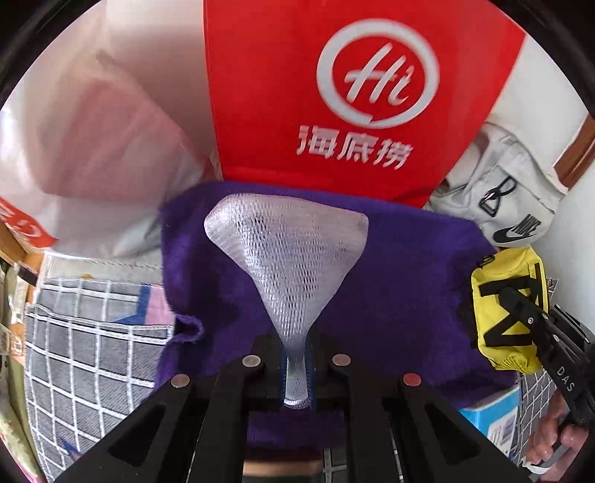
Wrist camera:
Measured in 3D, the distance from the spot at pixel x=282, y=131 to the spot at pixel x=116, y=260 is 20.0 centimeters.
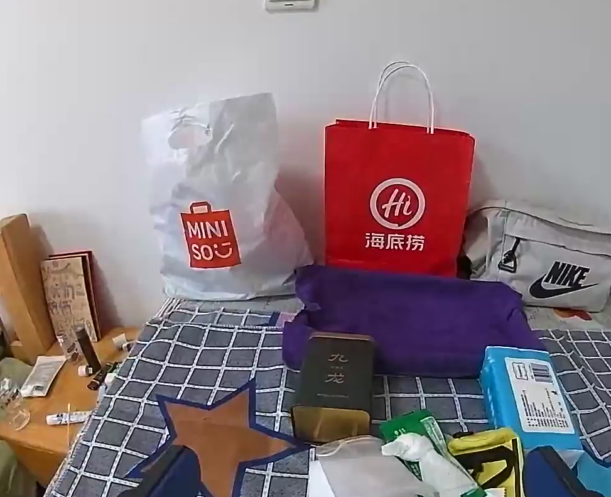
Measured in 3D, the distance from the spot at pixel x=301, y=177 to the spot at pixel x=100, y=365 is 57.4 centimeters.
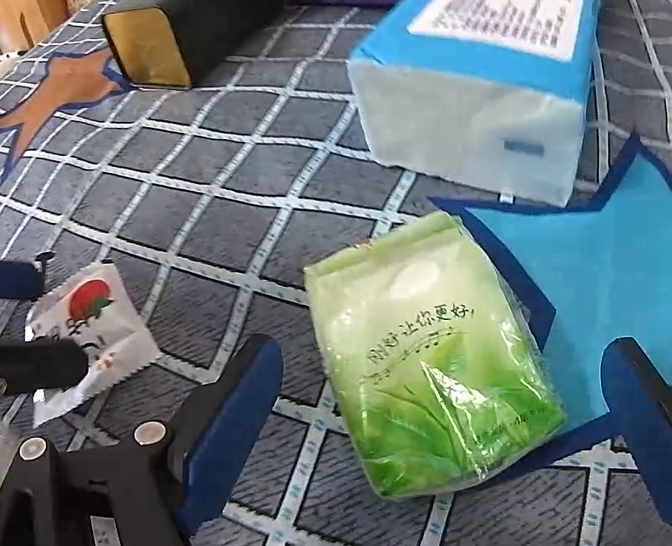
Measured in 3D, the distance from the spot at pixel x=129, y=317 to the spot at pixel x=636, y=543 is 19.5 centimeters.
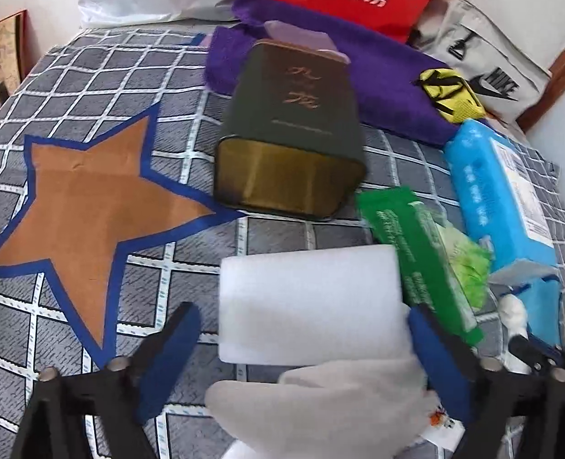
Measured in 3D, the distance from the spot at pixel x=97, y=75 to the spot at pixel x=405, y=221 is 30.8 centimeters.
